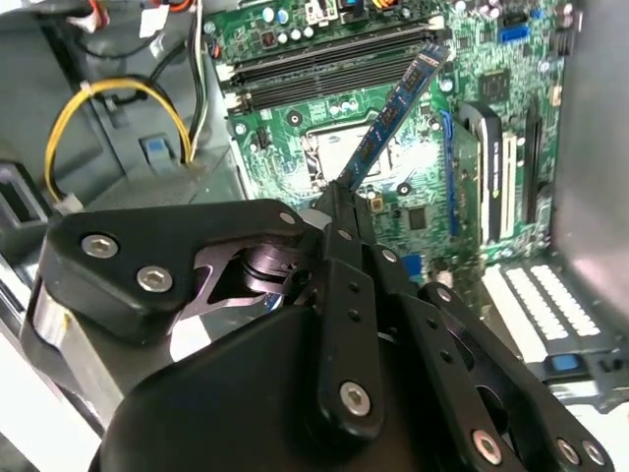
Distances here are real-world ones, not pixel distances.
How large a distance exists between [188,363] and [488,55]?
288 millimetres

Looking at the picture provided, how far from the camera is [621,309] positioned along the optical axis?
0.263 meters

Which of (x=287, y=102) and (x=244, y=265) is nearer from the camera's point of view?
(x=244, y=265)

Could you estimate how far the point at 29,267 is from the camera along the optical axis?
0.203m

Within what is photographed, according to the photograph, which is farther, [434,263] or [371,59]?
[434,263]

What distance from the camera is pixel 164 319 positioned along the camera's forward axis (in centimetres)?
7.2

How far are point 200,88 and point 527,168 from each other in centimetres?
25.6

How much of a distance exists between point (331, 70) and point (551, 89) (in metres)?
0.158

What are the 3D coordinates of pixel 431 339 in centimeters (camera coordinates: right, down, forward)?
(2.7, 2.5, 8.9)

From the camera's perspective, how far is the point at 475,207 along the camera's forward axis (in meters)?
0.257

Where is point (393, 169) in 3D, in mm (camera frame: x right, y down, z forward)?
(65, -51, 315)

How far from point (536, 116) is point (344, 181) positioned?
19.1 cm

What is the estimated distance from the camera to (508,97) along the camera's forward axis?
282 millimetres

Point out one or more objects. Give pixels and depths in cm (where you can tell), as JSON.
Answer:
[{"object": "CPU socket", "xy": [334, 147], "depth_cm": 30.4}, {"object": "ram", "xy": [393, 109], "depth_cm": 16.6}, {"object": "yellow cable", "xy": [119, 83]}]

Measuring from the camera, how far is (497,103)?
0.937 feet

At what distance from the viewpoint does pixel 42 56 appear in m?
0.262

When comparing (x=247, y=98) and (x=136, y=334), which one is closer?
(x=136, y=334)

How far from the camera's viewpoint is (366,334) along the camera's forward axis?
0.267 ft
